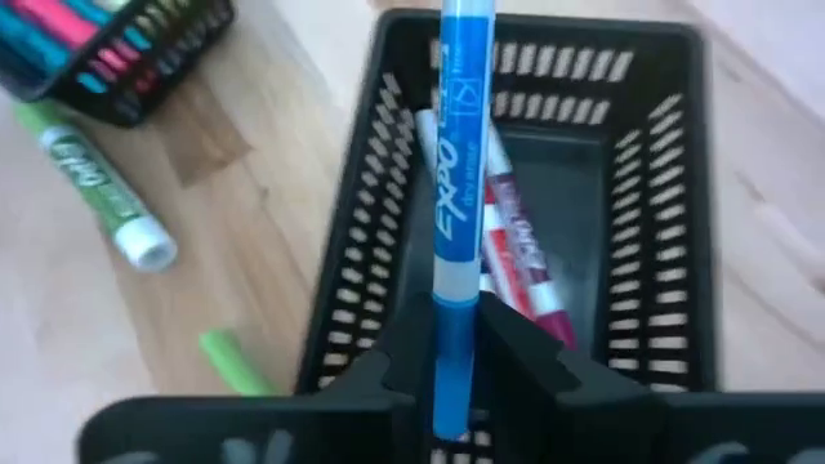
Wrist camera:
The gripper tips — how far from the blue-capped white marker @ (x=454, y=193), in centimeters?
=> 3.6 cm
